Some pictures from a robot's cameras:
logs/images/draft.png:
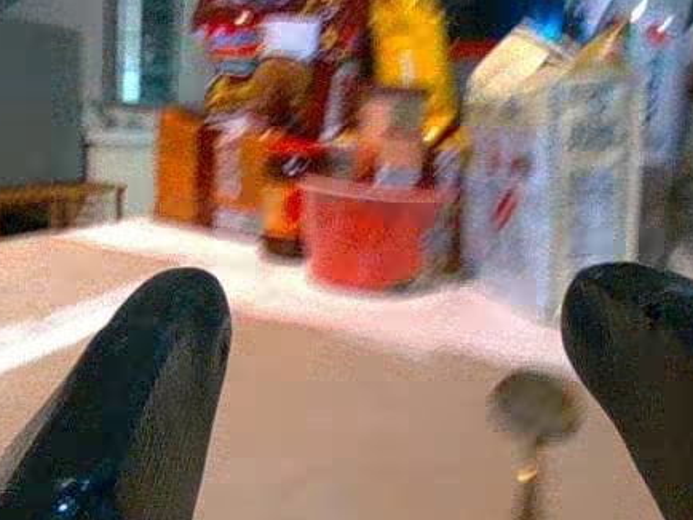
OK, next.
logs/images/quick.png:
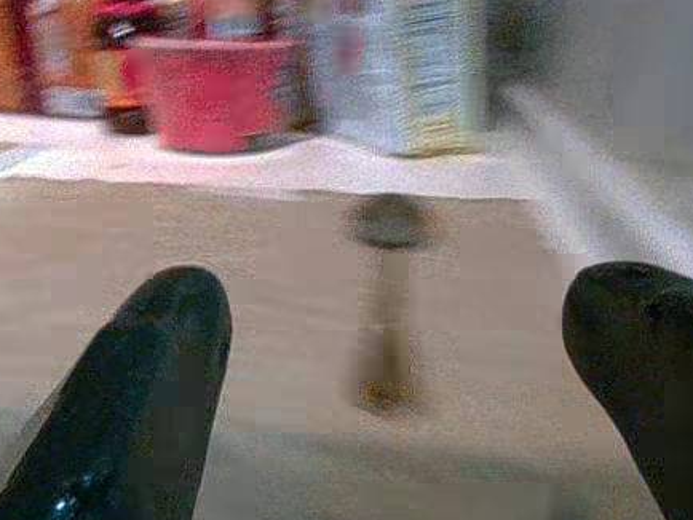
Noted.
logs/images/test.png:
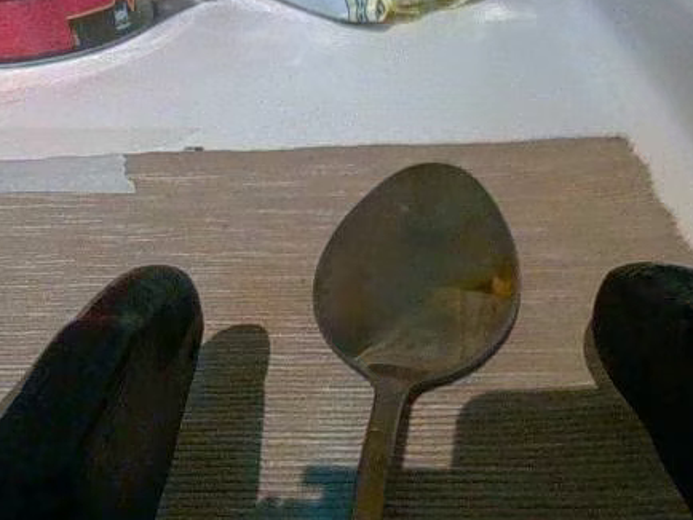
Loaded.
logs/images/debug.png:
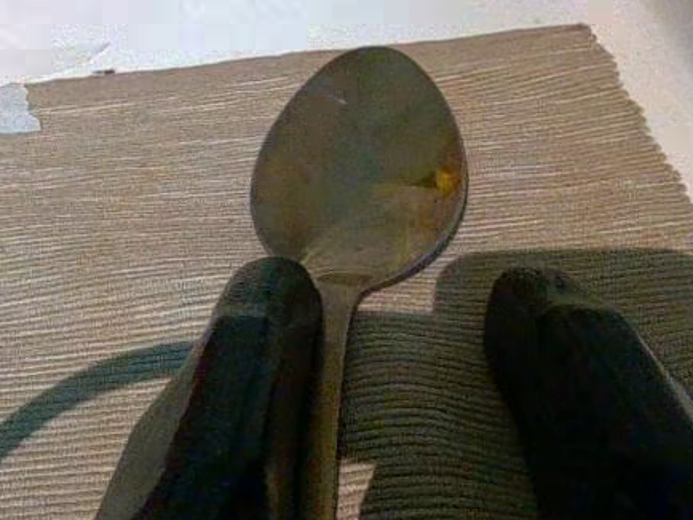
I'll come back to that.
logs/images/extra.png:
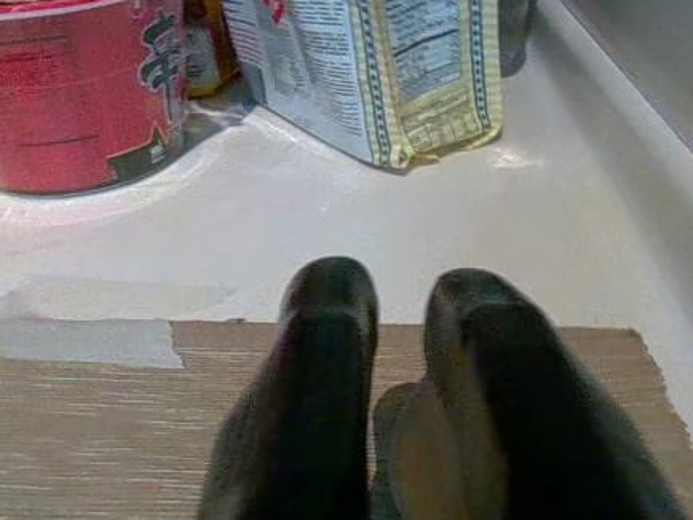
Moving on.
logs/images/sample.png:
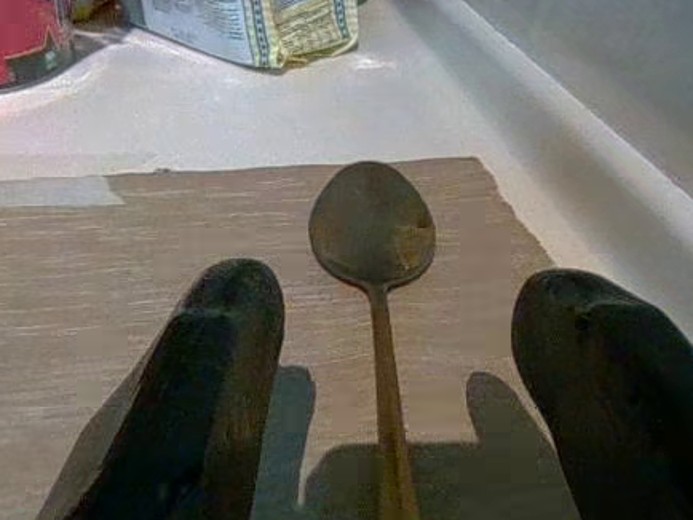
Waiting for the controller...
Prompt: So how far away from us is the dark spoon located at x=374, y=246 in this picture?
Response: Approximately 8.1 inches

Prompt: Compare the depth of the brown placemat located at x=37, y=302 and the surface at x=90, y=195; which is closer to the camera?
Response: The brown placemat located at x=37, y=302

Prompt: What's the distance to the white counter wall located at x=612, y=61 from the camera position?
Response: Approximately 8.4 inches

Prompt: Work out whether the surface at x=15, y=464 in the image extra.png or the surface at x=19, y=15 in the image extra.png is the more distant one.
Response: The surface at x=19, y=15 in the image extra.png

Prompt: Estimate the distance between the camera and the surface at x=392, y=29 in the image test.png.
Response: Approximately 10.7 inches

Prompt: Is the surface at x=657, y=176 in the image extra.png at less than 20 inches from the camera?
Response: Yes

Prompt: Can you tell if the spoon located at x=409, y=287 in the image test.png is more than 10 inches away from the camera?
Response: No

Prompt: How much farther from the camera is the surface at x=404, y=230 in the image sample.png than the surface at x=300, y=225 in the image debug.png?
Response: 3.3 inches

